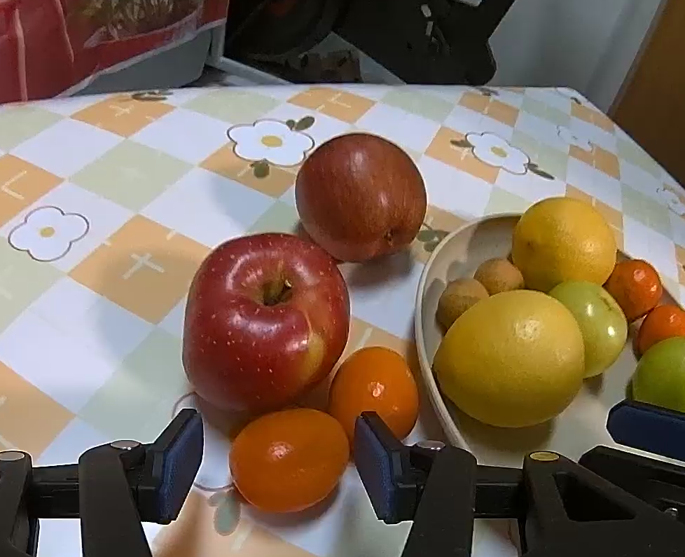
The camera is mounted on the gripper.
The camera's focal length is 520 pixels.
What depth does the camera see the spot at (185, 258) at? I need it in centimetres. 24.9 centimetres, roughly.
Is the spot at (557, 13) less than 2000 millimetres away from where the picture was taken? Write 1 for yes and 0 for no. 1
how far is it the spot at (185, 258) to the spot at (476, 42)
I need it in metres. Looks like 1.035 metres.
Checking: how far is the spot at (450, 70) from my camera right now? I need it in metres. Its depth is about 1.136 metres.
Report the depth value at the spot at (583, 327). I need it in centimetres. 21.8 centimetres from the camera.
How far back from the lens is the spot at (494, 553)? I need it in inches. I'd estimate 7.0 inches.
